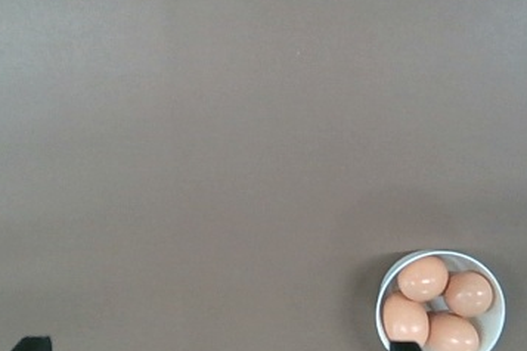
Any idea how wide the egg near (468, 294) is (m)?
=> 0.041 metres
